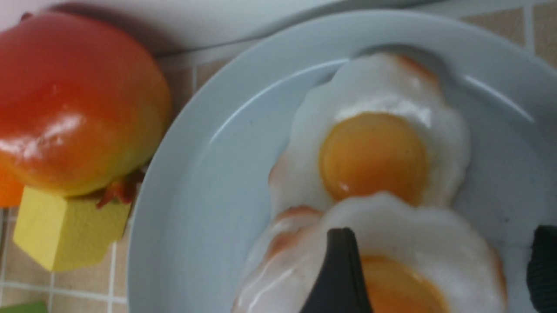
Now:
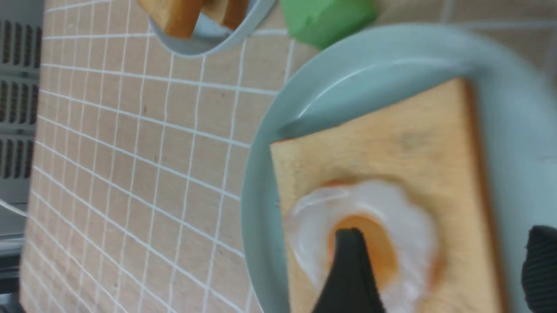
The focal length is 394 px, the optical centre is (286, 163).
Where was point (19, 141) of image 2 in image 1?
out of view
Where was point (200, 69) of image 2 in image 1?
out of view
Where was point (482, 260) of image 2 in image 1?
out of view
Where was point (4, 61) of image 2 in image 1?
out of view
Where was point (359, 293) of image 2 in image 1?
on the gripper
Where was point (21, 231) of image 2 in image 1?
out of view
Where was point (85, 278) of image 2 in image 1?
out of view
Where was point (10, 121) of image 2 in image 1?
out of view
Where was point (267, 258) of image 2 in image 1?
out of view
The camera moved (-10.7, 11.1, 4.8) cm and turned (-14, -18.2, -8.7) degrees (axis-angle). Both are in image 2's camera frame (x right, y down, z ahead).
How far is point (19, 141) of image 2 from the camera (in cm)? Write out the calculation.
In image 1: out of view, so can't triangulate
Depth by eye ≈ 70.4 cm
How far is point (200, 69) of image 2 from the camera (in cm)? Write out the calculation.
In image 1: out of view, so can't triangulate
Depth by eye ≈ 35.5 cm
